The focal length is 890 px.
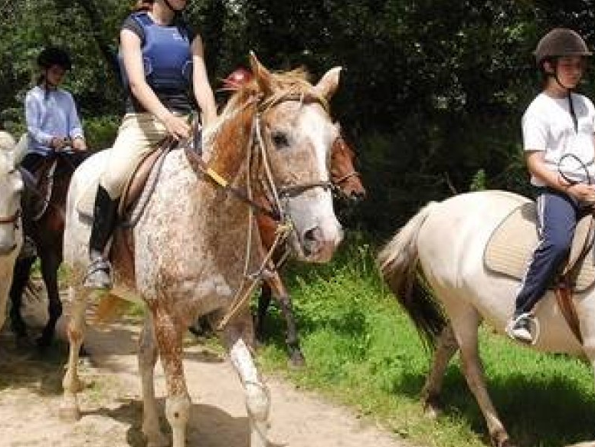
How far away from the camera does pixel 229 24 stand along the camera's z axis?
590 inches

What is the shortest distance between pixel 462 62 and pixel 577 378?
7.10m

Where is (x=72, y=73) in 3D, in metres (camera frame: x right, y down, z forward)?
(-6.02, -4.03, 24.43)

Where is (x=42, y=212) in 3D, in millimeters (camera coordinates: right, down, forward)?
(-2158, -91, 7744)

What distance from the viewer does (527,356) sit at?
729 cm

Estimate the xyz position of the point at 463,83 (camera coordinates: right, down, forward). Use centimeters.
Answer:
(251, -212, 1331)

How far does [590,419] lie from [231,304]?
287cm

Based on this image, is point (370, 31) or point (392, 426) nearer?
point (392, 426)

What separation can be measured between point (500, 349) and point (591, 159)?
2.99 metres

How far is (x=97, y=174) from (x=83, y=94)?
21381 millimetres

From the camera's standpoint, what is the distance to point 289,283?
10.7m

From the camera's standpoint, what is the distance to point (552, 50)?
15.5ft

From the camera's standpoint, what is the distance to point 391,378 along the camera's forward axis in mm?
7092

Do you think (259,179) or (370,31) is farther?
(370,31)

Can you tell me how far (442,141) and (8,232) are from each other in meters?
6.72

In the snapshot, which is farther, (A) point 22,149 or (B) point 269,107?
(A) point 22,149

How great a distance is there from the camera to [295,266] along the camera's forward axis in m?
10.9

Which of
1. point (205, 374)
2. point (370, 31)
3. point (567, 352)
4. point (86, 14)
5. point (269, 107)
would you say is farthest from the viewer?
point (86, 14)

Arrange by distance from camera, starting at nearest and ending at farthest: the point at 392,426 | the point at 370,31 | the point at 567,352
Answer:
the point at 567,352 < the point at 392,426 < the point at 370,31

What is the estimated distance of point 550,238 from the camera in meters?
4.60

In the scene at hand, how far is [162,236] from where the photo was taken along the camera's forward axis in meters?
4.46

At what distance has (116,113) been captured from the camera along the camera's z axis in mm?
22927

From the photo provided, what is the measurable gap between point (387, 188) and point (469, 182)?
1088 mm
